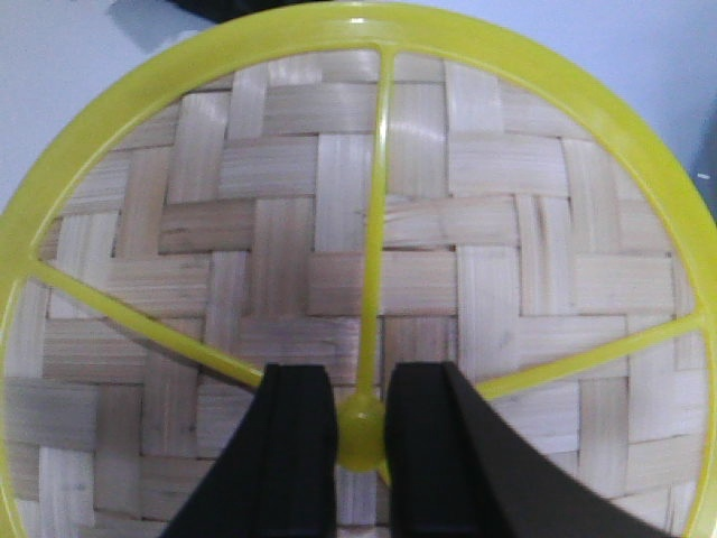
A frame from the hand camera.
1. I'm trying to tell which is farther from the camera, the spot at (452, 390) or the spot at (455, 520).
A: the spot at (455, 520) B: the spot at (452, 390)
B: the spot at (452, 390)
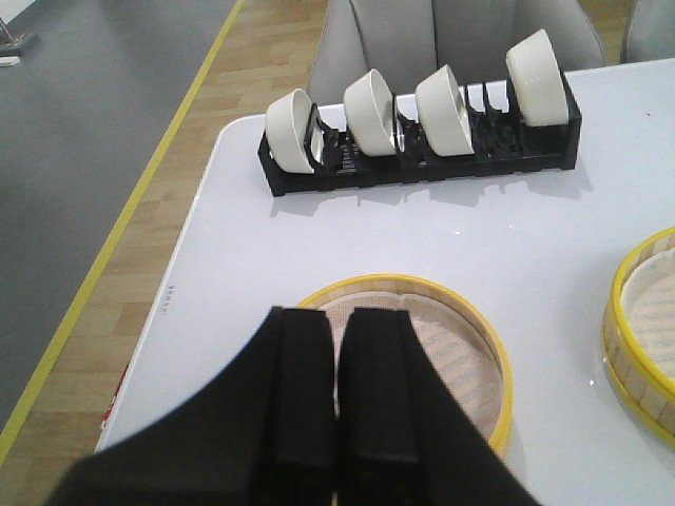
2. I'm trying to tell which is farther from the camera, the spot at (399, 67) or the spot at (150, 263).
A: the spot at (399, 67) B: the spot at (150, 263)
B: the spot at (150, 263)
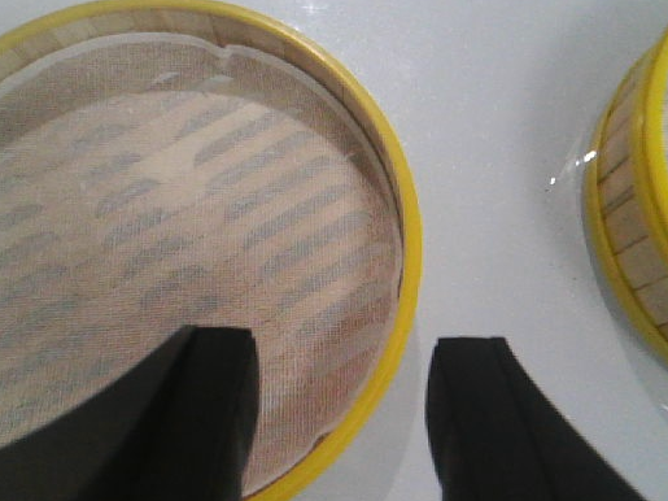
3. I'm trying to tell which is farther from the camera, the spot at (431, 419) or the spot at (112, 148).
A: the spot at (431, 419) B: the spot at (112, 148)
B: the spot at (112, 148)
